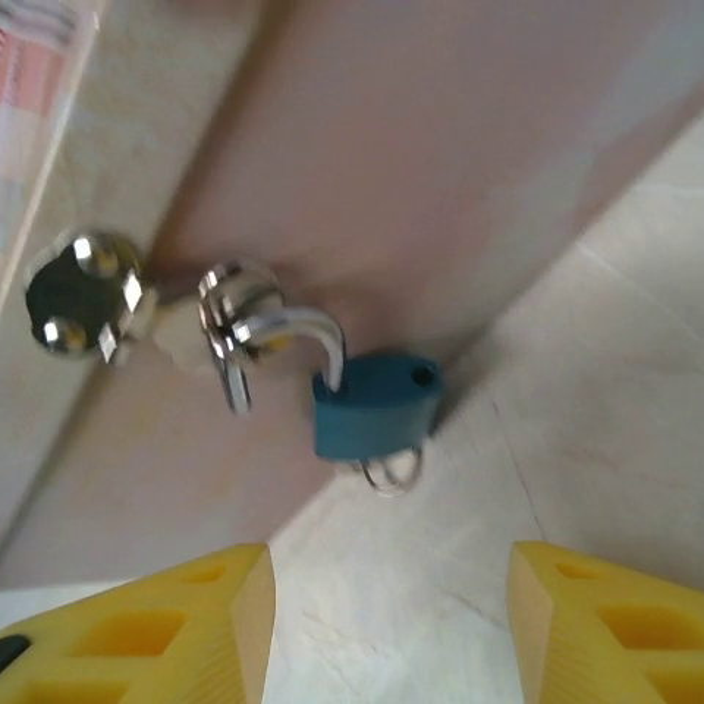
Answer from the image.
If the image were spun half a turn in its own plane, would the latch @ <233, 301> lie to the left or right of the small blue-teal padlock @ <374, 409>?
right
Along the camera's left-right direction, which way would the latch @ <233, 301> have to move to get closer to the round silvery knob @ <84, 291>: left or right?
left
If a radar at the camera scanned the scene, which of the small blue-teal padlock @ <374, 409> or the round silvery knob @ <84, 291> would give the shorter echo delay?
the round silvery knob
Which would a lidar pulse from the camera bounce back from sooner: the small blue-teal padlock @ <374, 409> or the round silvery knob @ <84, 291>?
the round silvery knob
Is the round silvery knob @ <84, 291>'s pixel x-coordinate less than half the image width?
yes
